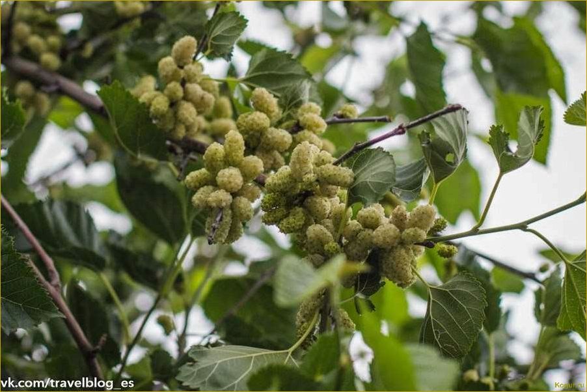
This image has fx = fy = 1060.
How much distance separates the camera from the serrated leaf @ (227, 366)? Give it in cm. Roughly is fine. about 49 centimeters
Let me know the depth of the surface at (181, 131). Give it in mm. about 609 millimeters
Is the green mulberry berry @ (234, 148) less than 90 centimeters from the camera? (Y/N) Y
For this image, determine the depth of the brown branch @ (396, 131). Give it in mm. about 522 millimeters
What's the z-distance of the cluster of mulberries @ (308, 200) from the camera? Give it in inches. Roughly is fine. about 20 inches
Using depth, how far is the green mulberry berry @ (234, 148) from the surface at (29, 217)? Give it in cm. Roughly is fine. about 22 centimeters
